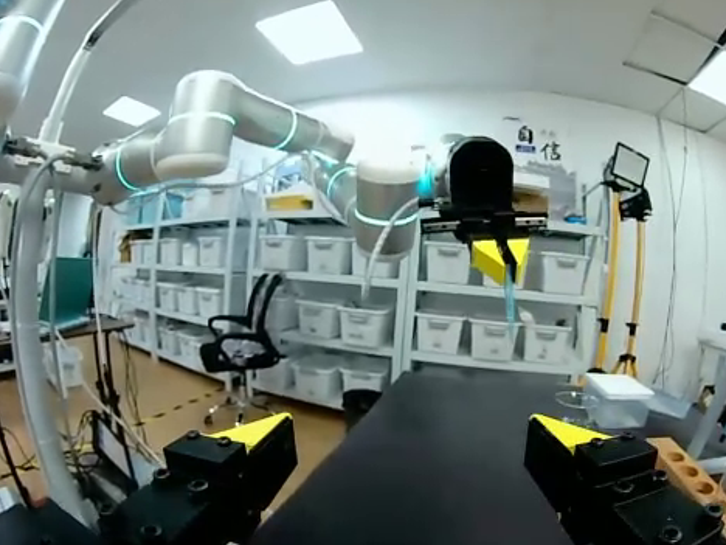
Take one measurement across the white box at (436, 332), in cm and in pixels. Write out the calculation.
Actual size ≈ 25.4 cm
Opposite edges: (418, 331), (461, 334)
Size in the image = sqrt((461 - 418)^2 + (334 - 331)^2) = 43 px
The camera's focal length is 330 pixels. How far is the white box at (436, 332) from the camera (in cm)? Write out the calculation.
Distance = focal length * actual size / size in the image = 330 * 25.4 / 43 = 194.9 cm
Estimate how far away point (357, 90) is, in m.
2.478
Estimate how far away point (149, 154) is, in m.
0.360
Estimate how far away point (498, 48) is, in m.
1.735
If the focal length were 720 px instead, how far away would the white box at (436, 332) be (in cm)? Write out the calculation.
Distance = focal length * actual size / size in the image = 720 * 25.4 / 43 = 425.3 cm
